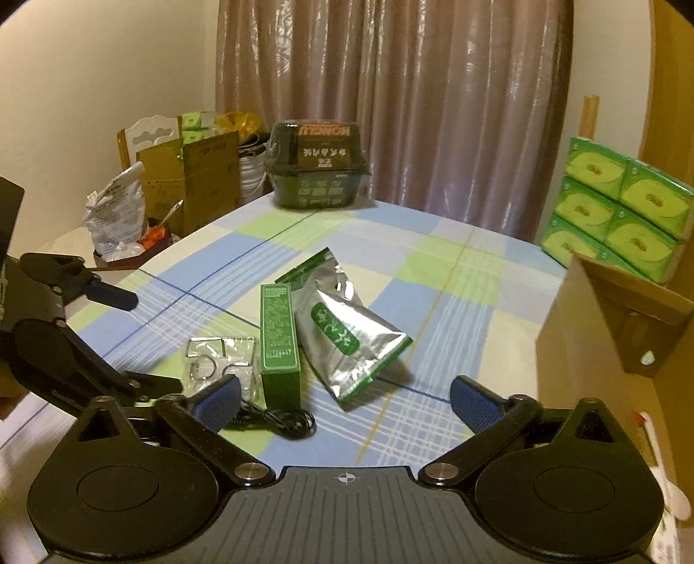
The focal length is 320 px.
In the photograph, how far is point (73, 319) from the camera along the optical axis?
329mm

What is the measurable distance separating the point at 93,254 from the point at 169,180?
1.300 ft

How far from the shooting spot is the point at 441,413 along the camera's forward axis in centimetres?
27.6

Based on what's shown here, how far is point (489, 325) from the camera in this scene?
38.1cm

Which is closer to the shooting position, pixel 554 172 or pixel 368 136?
pixel 554 172

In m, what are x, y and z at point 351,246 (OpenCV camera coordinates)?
(0.009, -0.087, 0.523)

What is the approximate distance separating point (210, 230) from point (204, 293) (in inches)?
7.82

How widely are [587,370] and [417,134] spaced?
140.3 cm

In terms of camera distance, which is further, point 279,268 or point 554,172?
point 554,172

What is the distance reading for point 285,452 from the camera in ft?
0.78

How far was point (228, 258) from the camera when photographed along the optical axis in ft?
1.54

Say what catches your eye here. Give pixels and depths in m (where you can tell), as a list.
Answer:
- green box (280,343): 0.262 m
- dark lidded tub (319,165): 0.570 m
- coiled black cable (278,421)

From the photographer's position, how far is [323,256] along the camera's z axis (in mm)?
404

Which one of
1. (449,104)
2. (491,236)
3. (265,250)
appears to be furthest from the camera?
(449,104)

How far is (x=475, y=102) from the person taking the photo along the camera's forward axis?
113.9 cm

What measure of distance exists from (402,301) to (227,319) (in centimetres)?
21.7

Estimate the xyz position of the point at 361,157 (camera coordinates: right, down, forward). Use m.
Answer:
(0.032, -0.284, 0.602)

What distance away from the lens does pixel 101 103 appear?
3.435 ft
